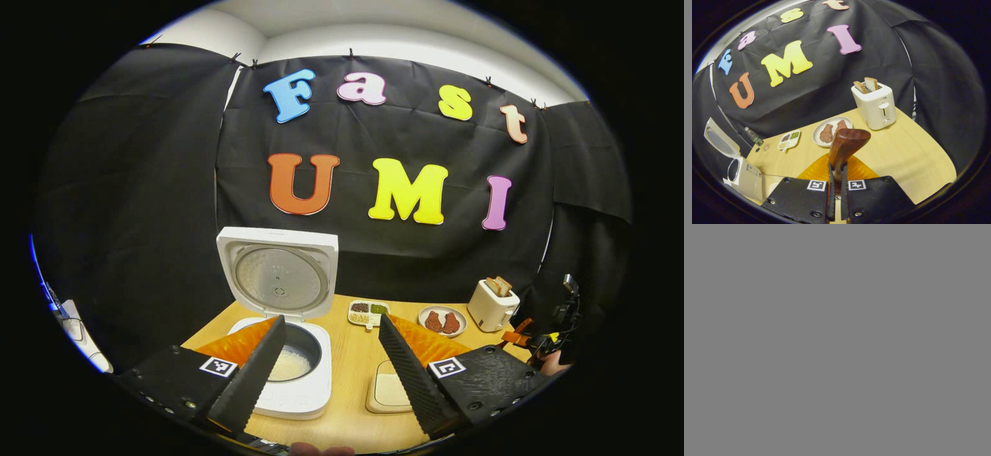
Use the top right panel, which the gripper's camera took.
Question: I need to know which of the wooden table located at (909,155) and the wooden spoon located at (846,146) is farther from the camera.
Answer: That would be the wooden table.

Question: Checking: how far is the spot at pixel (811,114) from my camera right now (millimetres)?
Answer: Roughly 728 mm from the viewpoint.

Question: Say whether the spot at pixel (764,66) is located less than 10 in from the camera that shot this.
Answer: no

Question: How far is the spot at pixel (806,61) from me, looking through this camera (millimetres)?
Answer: About 584 mm.

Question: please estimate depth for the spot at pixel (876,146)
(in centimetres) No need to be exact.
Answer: About 31 cm from the camera.

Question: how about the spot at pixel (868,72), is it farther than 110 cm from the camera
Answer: no

